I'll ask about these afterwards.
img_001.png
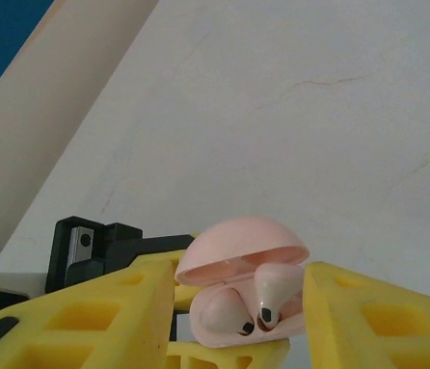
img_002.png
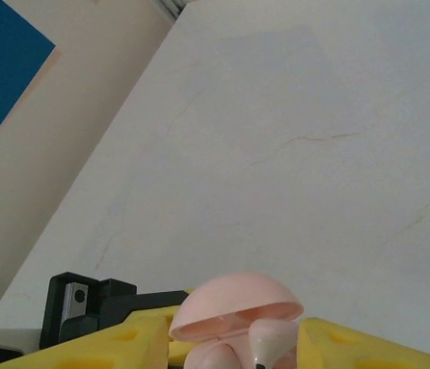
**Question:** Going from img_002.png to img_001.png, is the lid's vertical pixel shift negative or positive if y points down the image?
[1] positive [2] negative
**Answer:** 2

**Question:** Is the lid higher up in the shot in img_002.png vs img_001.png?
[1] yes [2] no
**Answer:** 2

